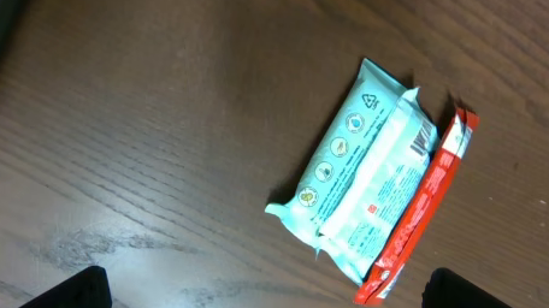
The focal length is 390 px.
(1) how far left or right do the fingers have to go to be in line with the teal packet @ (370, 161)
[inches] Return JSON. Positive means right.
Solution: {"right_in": 2.7}
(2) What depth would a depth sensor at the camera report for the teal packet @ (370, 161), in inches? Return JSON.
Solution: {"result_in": 10.0}
